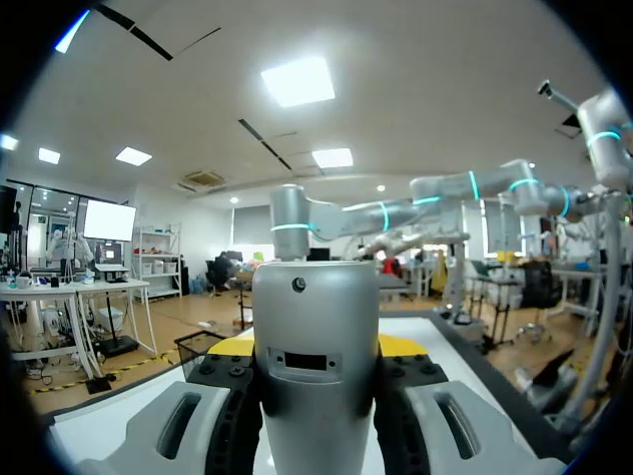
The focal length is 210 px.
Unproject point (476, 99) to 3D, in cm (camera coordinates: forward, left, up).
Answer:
(146.7, -175.4, 156.3)

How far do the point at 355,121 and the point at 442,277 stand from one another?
11.164 ft

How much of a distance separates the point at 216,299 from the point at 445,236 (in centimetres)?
450.4

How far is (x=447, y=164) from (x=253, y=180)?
12.963 ft

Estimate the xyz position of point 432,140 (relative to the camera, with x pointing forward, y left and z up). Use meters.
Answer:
(2.571, -1.695, 1.449)

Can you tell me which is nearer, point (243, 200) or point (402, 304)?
point (402, 304)

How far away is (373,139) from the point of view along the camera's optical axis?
2.779 metres

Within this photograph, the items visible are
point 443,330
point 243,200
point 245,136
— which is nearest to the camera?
point 443,330

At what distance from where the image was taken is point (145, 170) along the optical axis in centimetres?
301.6

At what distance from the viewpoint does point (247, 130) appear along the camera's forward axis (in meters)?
2.494

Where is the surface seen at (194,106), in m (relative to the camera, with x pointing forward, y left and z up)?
(1.795, 1.397, 1.509)

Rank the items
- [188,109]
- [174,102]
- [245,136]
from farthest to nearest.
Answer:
[245,136]
[188,109]
[174,102]

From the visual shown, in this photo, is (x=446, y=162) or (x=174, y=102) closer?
(x=174, y=102)

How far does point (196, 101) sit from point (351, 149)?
7.709 ft

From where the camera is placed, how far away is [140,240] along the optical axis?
3.153 m

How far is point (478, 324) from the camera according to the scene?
5.041 ft

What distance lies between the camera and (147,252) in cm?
346.3

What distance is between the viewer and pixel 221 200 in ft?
17.027

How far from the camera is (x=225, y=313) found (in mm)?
3275

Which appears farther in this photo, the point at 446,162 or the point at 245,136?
the point at 446,162

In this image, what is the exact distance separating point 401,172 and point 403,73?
255.2 cm

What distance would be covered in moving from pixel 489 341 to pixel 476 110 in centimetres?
263.2

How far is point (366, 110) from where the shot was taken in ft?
6.994
